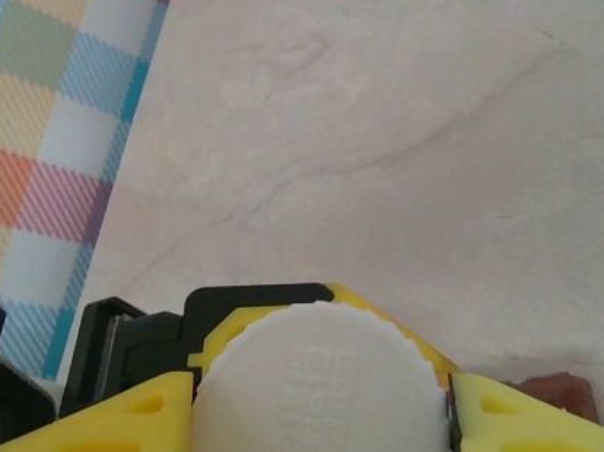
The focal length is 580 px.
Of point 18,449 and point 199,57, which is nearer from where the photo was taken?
point 18,449

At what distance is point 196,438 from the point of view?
0.073m

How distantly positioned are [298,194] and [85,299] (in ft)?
1.139

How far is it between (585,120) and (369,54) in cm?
18.5

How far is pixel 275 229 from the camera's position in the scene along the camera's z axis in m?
0.476

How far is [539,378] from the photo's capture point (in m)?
0.282

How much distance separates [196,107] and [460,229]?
0.357m

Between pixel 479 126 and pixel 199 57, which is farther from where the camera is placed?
pixel 199 57

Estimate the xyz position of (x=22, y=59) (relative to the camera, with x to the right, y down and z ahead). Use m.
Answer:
(-0.335, -0.201, 0.679)

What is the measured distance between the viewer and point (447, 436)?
0.077m

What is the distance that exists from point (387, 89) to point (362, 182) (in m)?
0.073

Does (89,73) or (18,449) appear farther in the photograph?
(89,73)

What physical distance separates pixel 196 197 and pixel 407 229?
258 mm

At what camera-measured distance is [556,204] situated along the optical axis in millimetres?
316

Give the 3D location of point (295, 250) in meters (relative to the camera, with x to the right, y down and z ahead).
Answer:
(-0.005, 0.018, 0.453)

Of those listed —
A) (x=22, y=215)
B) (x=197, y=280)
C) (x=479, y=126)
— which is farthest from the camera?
(x=22, y=215)

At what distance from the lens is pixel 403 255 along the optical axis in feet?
1.249

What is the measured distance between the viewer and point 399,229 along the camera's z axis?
387 mm

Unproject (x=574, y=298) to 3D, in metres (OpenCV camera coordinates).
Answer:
(0.142, 0.038, 0.299)

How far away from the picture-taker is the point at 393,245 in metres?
0.388

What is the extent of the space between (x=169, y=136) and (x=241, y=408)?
1.903 feet

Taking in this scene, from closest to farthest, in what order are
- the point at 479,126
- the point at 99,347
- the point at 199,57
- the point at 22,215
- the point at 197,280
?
the point at 99,347 → the point at 479,126 → the point at 197,280 → the point at 199,57 → the point at 22,215

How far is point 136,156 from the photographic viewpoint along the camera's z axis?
0.679 metres
